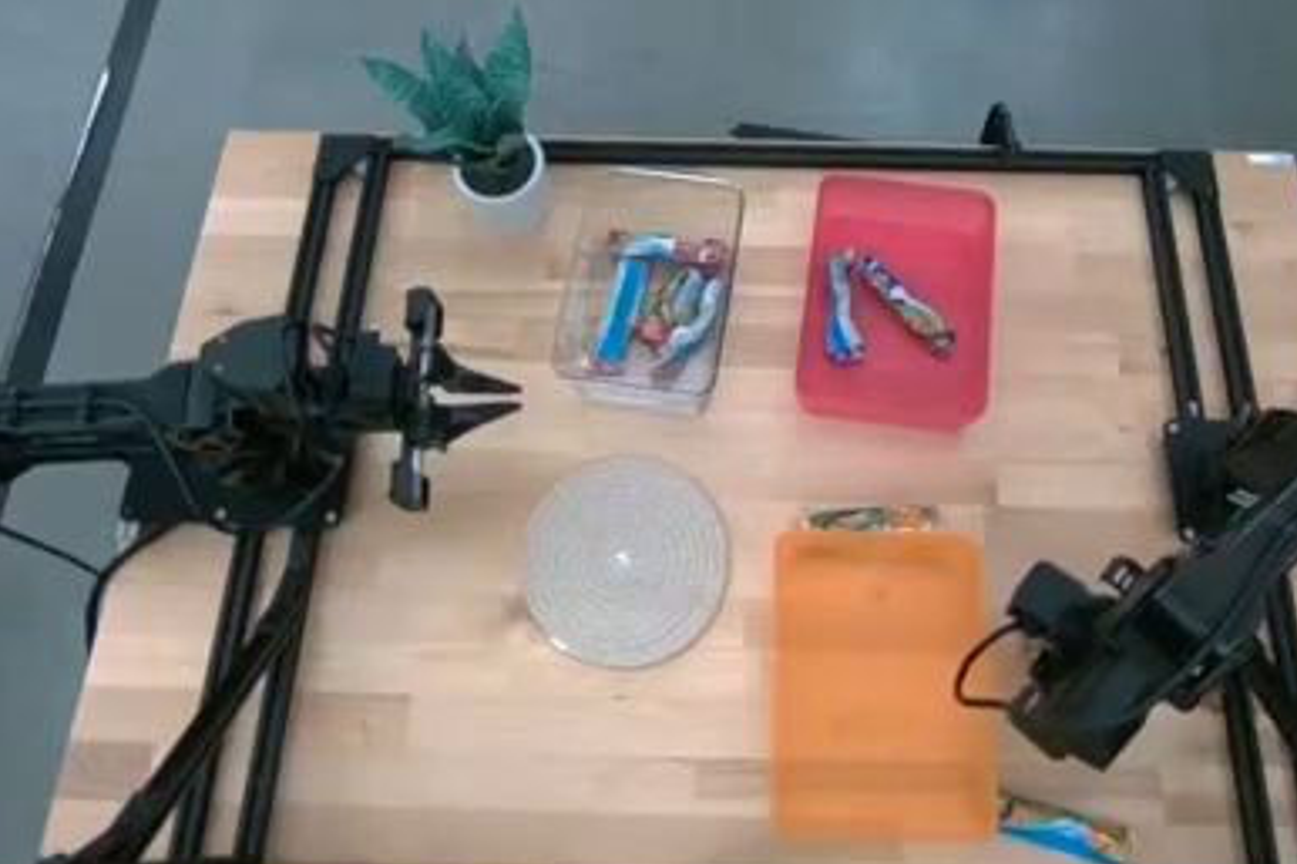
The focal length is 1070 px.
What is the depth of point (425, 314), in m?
0.88
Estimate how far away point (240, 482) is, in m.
0.95
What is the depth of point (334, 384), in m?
0.87
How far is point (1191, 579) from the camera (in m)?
0.72
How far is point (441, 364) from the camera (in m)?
0.88
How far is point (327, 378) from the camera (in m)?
0.87
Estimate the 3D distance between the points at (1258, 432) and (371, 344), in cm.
73.2
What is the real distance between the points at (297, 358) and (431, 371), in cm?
11.0
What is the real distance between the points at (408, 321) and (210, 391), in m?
0.17
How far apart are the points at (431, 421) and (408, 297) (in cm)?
10.9
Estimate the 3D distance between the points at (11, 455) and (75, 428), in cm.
9.8
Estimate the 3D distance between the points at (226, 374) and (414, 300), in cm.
15.7
